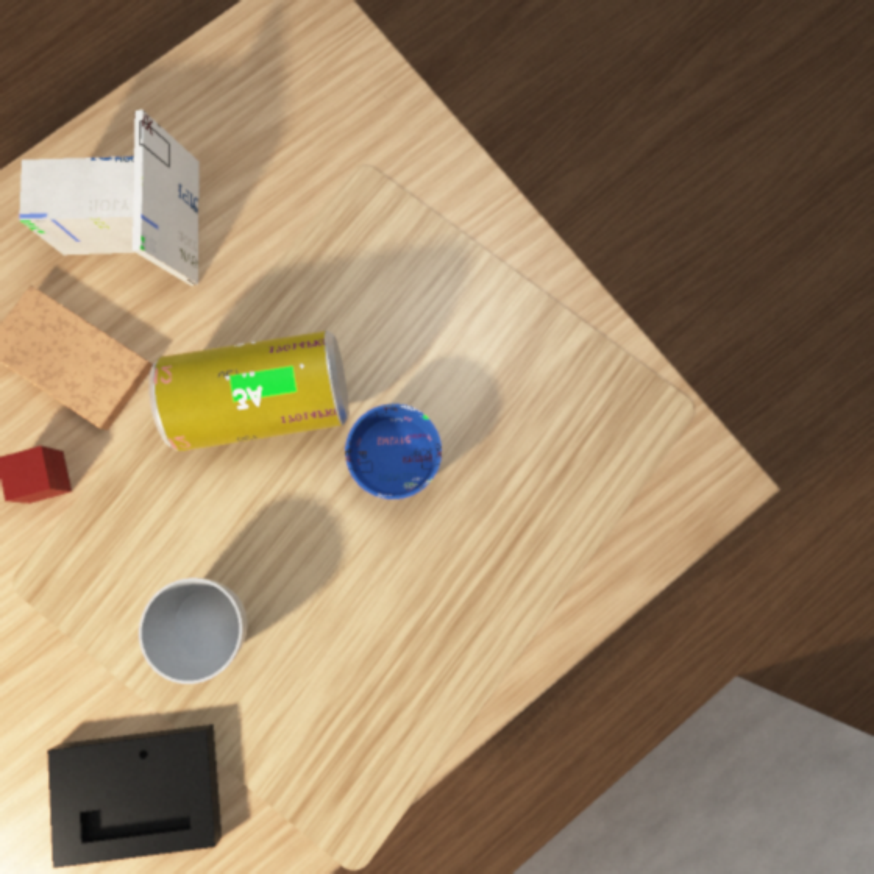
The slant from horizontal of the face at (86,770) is 0 deg.
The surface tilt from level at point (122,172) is 0 deg.
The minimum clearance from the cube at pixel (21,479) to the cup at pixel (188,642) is 108 mm.
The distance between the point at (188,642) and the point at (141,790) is 97 mm.
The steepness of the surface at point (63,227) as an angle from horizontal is 89 deg.
